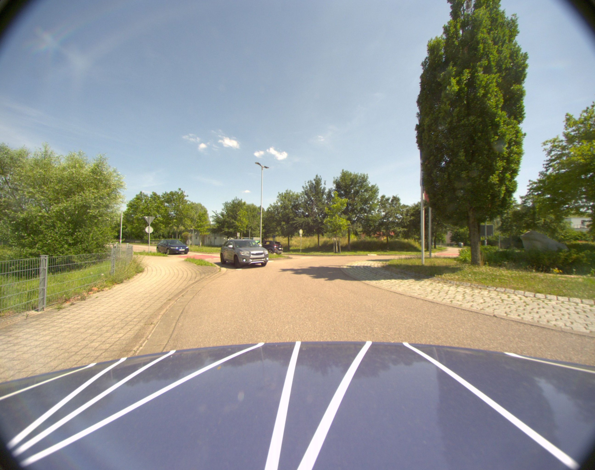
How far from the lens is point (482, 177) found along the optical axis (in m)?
6.65

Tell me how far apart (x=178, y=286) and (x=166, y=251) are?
1545cm

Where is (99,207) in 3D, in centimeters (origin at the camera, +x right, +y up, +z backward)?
(-1186, 175, -1243)

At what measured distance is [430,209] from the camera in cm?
819

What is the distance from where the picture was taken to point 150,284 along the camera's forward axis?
735cm

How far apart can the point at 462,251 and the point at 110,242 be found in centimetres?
1943

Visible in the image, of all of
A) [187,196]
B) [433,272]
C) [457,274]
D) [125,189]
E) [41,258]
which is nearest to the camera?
[457,274]

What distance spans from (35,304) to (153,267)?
652 cm

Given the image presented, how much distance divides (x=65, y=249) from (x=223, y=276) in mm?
8176

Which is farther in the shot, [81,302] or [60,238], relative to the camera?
[60,238]

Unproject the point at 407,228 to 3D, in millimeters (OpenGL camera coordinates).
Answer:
(17063, 1312, -32735)

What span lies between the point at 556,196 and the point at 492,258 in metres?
15.4

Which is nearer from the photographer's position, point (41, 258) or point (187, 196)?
point (41, 258)

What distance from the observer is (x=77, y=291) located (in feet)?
18.2

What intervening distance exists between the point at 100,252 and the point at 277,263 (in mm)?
10450

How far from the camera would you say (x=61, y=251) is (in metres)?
10.8

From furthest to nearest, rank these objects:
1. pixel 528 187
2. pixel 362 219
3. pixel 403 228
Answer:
pixel 362 219 → pixel 403 228 → pixel 528 187

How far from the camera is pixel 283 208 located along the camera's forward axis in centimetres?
3464

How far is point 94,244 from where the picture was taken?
11534 mm

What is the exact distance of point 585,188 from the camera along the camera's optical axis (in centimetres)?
1808

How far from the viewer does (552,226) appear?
85.5 feet

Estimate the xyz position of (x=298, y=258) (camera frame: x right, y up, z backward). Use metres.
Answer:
(-0.03, -1.95, -19.68)
